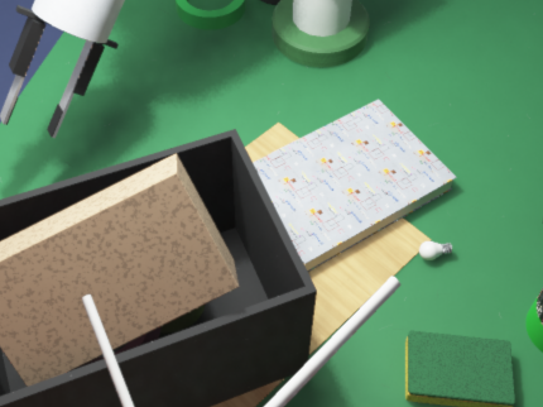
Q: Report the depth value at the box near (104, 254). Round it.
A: 61 cm.
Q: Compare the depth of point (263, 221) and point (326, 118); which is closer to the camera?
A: Point (263, 221).
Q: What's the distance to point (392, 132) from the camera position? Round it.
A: 96 cm.
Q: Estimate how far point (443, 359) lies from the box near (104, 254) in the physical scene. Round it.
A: 38 cm.
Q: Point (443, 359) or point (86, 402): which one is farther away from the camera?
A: Point (443, 359).
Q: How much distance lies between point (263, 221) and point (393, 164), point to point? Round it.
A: 25 cm.
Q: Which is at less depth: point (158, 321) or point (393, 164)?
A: Point (158, 321).
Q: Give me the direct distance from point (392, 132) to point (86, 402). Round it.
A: 51 cm.
